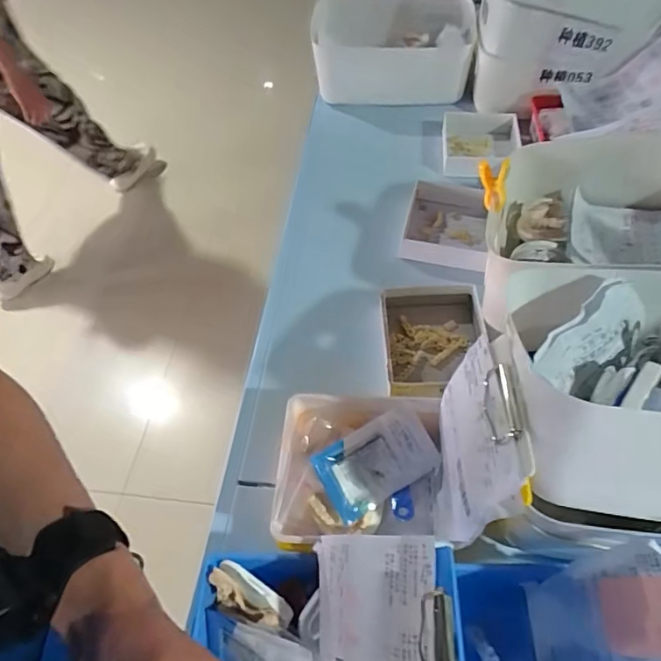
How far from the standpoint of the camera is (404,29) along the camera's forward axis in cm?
73.0

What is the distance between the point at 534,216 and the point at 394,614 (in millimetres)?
436

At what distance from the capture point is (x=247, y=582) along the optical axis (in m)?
0.454

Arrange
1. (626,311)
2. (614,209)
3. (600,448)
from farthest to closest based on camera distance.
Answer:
(614,209)
(626,311)
(600,448)

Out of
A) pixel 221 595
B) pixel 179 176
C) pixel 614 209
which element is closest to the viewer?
pixel 221 595

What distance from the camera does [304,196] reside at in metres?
1.270

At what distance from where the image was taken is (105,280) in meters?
1.777

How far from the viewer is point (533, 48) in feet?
2.030

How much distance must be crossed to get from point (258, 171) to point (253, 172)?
0.029 metres

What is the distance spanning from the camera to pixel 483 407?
0.400 metres

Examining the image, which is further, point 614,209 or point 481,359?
point 614,209

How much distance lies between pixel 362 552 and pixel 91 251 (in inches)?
65.36

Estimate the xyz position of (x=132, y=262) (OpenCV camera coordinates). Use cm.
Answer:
(-68.8, -23.8, 176.5)

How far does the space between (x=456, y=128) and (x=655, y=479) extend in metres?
0.590

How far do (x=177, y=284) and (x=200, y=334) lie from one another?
19.3cm

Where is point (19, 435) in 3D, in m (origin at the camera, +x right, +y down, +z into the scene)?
(-0.221, 0.075, 0.363)

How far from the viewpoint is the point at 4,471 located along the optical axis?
1.143 ft

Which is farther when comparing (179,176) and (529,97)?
(179,176)

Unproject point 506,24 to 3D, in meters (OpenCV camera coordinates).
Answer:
(0.213, -0.370, 0.599)

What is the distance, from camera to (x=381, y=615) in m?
0.360

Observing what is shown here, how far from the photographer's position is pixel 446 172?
737 mm

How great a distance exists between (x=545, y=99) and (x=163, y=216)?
136.1 centimetres

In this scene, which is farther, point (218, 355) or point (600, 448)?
point (218, 355)
